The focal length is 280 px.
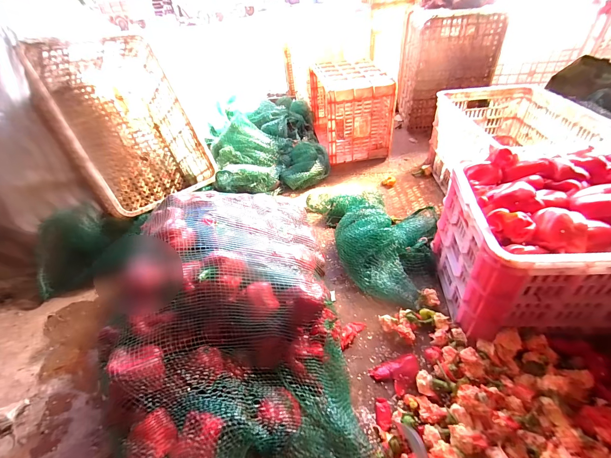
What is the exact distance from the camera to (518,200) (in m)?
0.529

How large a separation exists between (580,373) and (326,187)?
0.911 meters

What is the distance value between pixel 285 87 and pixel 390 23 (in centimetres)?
92.7

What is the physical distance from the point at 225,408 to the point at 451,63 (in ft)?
5.391

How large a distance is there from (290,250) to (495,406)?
508mm

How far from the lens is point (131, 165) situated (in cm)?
117.6

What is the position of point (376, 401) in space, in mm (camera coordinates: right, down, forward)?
(144, 349, 571)

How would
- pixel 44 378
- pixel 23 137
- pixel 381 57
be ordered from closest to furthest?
pixel 44 378 < pixel 23 137 < pixel 381 57

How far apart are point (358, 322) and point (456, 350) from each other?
21.8 centimetres

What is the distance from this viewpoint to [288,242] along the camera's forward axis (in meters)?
0.684

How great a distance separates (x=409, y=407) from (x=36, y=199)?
1.243m

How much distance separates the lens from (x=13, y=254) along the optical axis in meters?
0.904

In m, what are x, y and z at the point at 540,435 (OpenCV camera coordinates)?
(0.405, 0.356, 0.486)

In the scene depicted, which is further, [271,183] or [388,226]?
[271,183]

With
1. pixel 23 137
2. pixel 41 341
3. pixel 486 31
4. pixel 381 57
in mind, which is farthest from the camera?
pixel 381 57

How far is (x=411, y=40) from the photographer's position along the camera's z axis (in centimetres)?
148.9

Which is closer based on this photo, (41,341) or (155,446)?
(155,446)

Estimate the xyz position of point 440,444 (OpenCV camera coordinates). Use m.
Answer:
(0.221, 0.354, 0.463)

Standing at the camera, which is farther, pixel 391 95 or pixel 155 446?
pixel 391 95

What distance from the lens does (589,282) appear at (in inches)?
18.99

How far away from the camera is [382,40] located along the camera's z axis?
198.3 cm

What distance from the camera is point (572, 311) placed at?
21.34 inches

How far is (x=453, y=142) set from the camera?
1.005m
